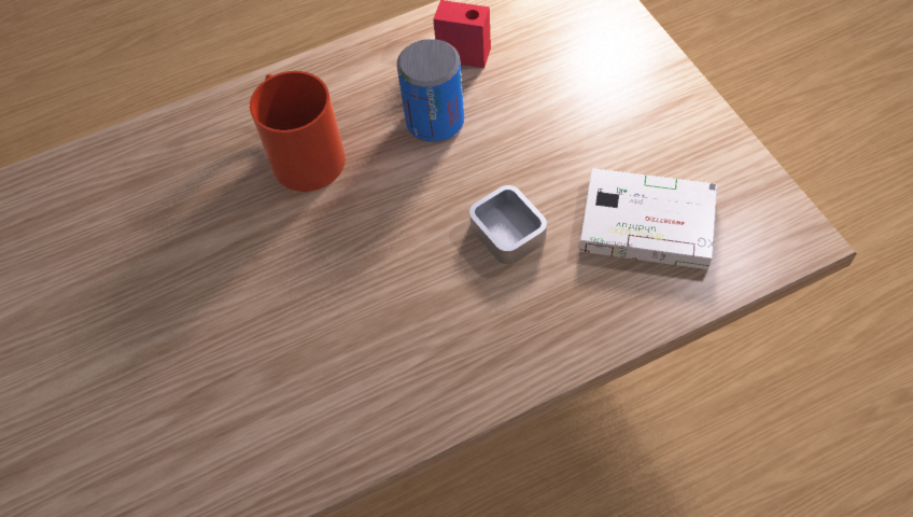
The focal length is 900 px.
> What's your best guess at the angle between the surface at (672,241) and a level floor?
0 deg
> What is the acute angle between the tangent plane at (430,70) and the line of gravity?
90 deg
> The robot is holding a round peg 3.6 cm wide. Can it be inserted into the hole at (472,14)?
nope
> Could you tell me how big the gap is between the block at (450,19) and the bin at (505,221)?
21.1 cm
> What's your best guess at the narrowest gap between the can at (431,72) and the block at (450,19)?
6.3 cm
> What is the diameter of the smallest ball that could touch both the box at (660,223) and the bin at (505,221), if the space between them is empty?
4.0 cm
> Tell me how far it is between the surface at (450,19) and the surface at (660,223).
36.9 cm
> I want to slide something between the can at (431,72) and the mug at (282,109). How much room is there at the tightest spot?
8.4 cm
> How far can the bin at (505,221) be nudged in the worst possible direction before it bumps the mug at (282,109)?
17.7 cm
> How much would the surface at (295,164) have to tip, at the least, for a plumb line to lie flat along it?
0 deg
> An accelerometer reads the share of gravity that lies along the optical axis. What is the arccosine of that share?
31 deg
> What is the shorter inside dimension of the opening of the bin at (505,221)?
5.5 cm
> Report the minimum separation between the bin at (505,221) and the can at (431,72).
11.2 cm
